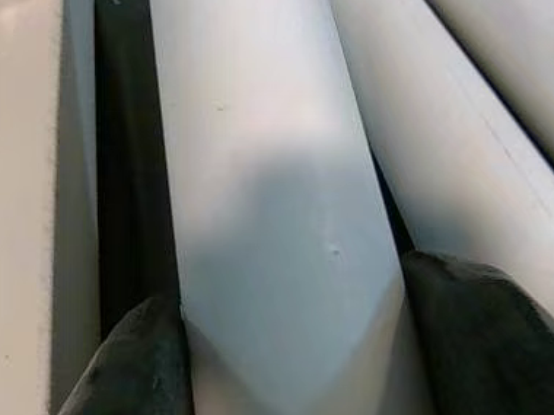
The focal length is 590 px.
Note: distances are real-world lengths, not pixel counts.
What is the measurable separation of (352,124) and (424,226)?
0.079 feet

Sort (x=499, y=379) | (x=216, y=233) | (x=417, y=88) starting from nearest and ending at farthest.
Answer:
(x=499, y=379) → (x=216, y=233) → (x=417, y=88)

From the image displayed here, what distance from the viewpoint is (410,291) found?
9.0 cm

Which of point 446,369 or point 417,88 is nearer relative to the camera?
point 446,369

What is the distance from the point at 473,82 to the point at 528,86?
0.51 inches

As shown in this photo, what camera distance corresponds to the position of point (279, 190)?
93 mm

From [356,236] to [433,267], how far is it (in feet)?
0.04

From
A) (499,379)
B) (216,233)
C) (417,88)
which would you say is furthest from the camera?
(417,88)

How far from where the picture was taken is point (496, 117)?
118mm

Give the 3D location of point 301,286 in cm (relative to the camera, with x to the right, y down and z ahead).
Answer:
(0.3, 1.1, 8.4)

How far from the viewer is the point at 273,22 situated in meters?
0.12

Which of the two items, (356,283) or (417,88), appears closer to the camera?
(356,283)

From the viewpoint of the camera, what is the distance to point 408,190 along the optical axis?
0.12 meters

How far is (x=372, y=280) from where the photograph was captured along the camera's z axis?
0.286 ft

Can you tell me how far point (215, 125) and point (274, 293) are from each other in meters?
0.03

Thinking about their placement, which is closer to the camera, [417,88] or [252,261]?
[252,261]

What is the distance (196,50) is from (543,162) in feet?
0.22

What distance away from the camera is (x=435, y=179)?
11.5 cm

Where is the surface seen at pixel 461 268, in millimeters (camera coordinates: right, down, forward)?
(26, 9, 86)

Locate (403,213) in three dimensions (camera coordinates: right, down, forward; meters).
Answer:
(0.025, 0.001, 0.119)

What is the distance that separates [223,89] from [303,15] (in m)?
0.03

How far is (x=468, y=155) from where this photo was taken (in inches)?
4.45

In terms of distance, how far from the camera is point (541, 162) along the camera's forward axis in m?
0.11
